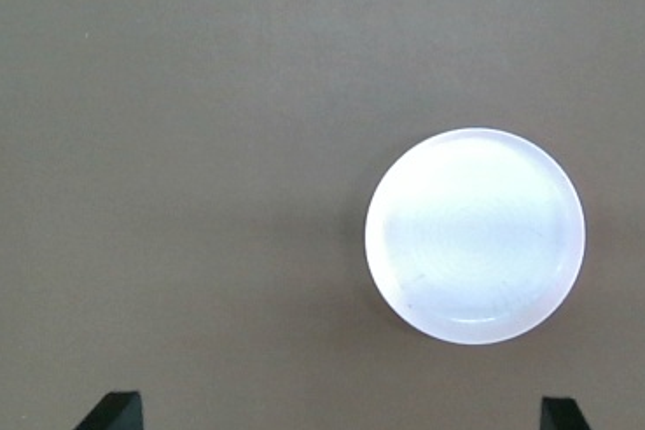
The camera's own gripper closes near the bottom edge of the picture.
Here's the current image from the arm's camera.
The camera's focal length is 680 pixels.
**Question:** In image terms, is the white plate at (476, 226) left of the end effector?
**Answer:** no

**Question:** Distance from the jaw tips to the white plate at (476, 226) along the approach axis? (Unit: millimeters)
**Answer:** 417 mm

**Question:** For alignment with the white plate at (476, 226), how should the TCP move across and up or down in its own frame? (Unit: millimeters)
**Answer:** right by 87 mm / down by 40 mm

